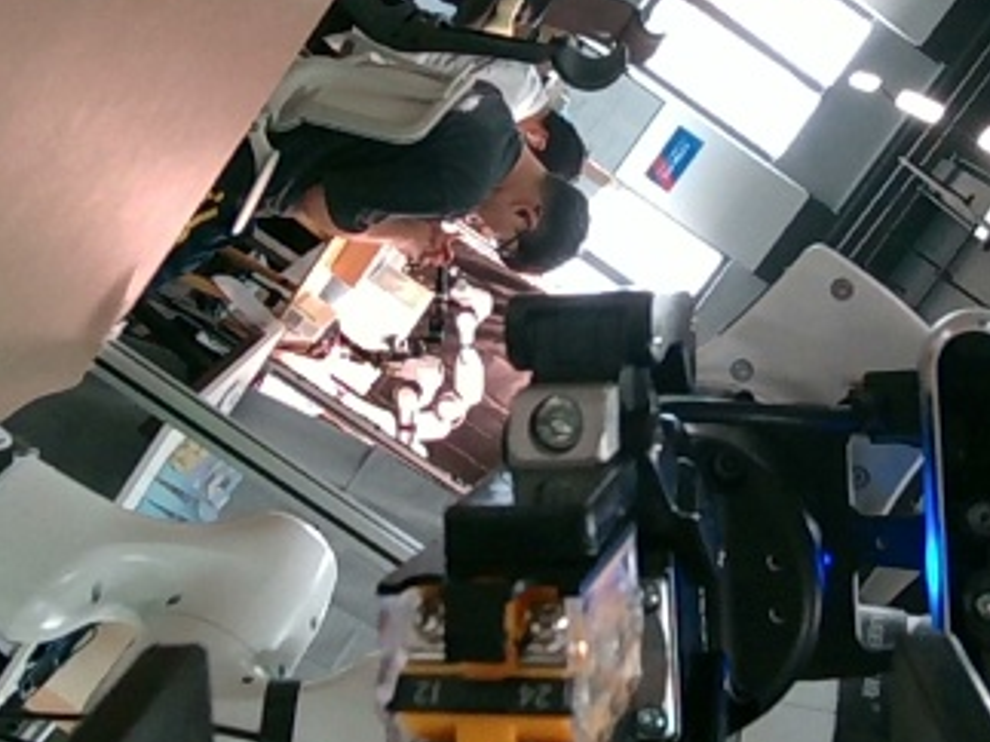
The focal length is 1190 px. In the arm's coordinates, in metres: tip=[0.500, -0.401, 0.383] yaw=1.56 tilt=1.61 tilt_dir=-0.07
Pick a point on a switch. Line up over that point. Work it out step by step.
Switch: at (537, 706)
Where the gripper would land: (560, 661)
Gap right in the image ≈ -0.006 m
Gap up in the image ≈ 0.001 m
Image right, in the arm's axes = (cos(yaw), sin(yaw)) = (cos(1.56), sin(1.56)) = (0.011, 1.000)
Image up, in the arm's axes = (-sin(yaw), cos(yaw)) = (-1.000, 0.011)
Move = gap right · image right + gap up · image up = -0.006 · (0.011, 1.000) + 0.001 · (-1.000, 0.011) = (-0.001, -0.006) m
Target = tip + move = (0.500, -0.401) + (-0.001, -0.006) = (0.499, -0.407) m
Length of the move = √((-0.001)² + (-0.006)²) = 0.006 m
Lined up before moving (within 0.02 m)? 0.006 < 0.02, so yes
